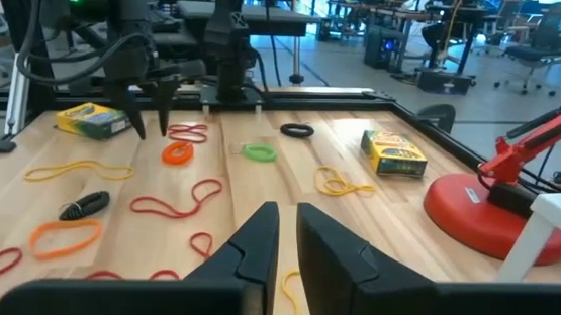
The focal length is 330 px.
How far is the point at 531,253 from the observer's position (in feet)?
0.714

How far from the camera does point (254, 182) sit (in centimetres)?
44.4

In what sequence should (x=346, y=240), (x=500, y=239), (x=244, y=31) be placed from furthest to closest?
(x=244, y=31), (x=500, y=239), (x=346, y=240)

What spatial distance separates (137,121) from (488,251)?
462mm

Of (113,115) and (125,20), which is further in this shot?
(113,115)

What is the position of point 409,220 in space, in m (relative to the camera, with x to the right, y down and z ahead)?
(0.154, 0.076, 0.401)

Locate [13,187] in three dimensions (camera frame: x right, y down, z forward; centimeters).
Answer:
(-33.2, 3.7, 38.4)

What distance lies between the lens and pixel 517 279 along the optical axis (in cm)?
22.7

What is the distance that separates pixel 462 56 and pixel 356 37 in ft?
5.415

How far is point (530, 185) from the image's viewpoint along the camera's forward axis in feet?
1.336

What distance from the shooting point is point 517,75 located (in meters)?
4.579

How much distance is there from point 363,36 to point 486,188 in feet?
17.331

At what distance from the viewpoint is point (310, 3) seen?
5.000m

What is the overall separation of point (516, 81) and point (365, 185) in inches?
206.62

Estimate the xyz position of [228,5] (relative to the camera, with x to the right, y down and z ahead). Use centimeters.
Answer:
(-9.5, -27.7, 59.1)

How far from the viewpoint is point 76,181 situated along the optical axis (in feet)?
1.336

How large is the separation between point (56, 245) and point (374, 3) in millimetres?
5200

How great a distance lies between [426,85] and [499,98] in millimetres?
872

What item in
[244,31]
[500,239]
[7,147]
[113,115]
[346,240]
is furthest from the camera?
[244,31]

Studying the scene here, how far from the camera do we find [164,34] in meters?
1.048

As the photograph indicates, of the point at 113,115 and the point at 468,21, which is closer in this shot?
the point at 113,115

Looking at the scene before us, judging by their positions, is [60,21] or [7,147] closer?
[60,21]

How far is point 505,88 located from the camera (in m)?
4.522
